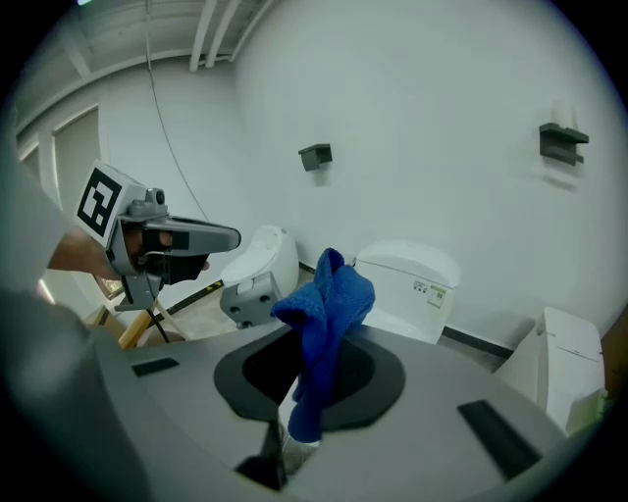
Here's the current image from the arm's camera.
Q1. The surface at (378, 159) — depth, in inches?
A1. 23.5 in

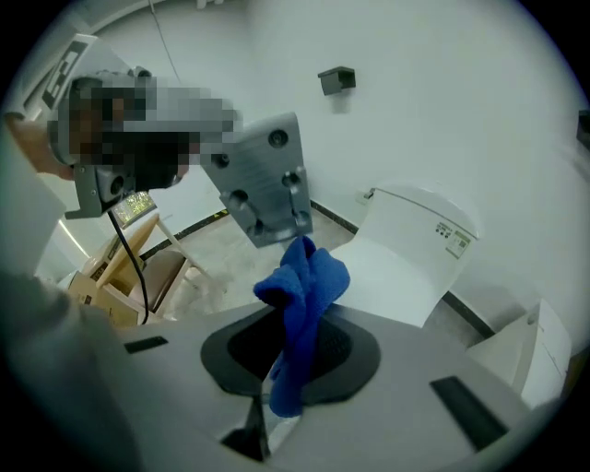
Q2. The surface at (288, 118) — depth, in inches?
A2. 2.7 in

